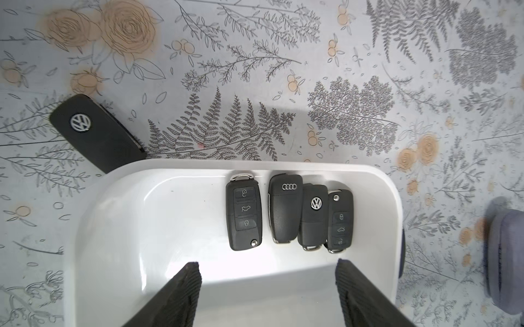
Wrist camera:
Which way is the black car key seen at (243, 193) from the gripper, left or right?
left

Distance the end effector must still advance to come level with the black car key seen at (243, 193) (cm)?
8.0

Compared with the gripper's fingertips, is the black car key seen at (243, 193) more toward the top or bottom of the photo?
top

